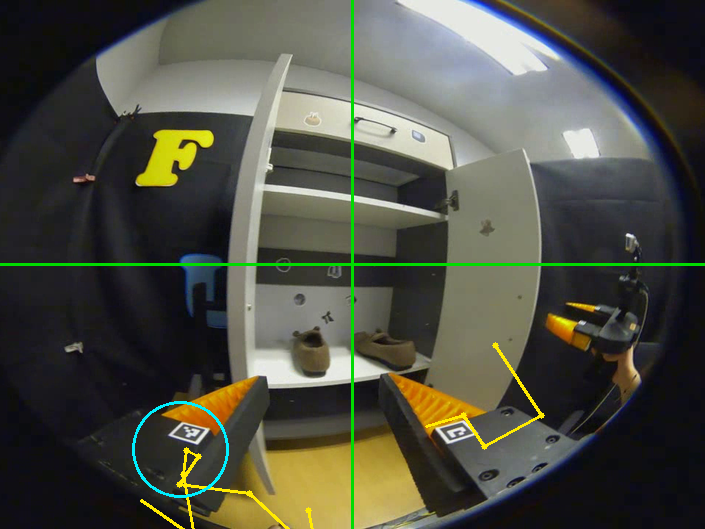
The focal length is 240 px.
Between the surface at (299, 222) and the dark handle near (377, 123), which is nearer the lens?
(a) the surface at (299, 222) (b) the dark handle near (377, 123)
b
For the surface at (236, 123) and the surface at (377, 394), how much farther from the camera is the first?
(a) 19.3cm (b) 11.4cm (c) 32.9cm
b
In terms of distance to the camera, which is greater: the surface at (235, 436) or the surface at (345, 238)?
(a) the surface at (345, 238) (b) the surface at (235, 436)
a
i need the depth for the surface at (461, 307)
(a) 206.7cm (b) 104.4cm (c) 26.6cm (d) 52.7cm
d
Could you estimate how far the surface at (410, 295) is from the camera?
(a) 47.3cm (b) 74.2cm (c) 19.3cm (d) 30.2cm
b
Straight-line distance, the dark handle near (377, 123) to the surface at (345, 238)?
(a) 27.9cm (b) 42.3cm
b
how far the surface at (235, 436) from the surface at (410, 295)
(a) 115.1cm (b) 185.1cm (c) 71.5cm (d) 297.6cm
c
